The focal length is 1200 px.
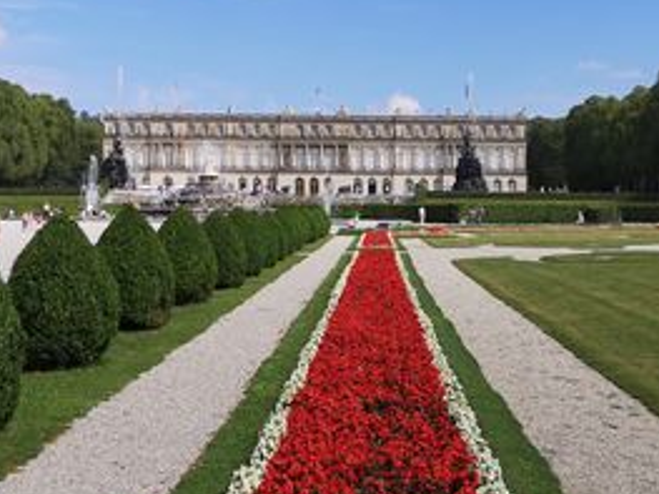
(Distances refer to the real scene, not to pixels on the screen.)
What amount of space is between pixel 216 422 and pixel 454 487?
3.32m

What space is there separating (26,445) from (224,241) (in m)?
13.3

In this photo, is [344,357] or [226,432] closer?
[226,432]

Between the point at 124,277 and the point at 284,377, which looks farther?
the point at 124,277

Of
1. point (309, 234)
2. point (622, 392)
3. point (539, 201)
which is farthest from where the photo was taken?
point (539, 201)

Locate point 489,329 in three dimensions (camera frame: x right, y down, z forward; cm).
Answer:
(216, 111, 1603)

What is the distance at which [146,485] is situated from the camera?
25.2 feet

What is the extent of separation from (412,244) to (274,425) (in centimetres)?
3237

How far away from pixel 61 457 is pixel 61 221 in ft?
15.7

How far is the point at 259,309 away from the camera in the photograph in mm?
18826

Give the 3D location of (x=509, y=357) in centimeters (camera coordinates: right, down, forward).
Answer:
(203, 124, 1338)

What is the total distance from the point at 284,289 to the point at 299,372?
11545 millimetres

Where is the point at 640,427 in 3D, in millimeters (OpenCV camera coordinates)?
(2468, 1434, 9423)

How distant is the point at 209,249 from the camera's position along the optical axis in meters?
20.0

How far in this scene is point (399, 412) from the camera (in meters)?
8.92

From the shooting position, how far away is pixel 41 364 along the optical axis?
41.1 feet

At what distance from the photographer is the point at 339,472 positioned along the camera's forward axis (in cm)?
700

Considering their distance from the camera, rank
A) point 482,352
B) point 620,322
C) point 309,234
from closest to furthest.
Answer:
point 482,352 → point 620,322 → point 309,234

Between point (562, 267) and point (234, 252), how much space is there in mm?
8791

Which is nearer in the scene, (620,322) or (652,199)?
(620,322)

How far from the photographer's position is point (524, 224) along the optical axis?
59620 millimetres

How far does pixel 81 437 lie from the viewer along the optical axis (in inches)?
361

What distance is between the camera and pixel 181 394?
11.0 metres
